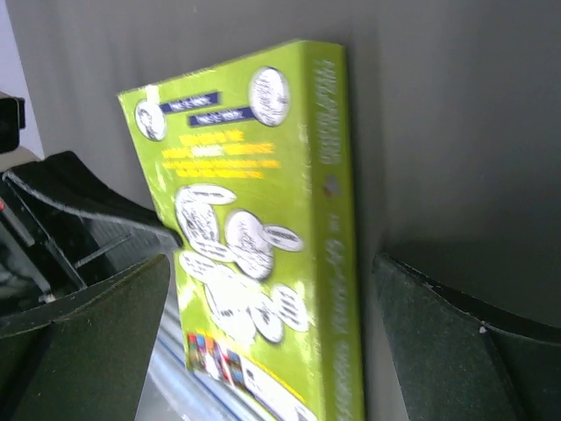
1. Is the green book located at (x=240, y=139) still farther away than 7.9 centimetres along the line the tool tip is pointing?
Nope
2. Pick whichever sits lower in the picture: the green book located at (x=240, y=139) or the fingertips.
The fingertips
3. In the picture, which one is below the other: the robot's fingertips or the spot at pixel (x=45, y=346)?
The spot at pixel (x=45, y=346)
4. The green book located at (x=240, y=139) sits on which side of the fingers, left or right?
Left
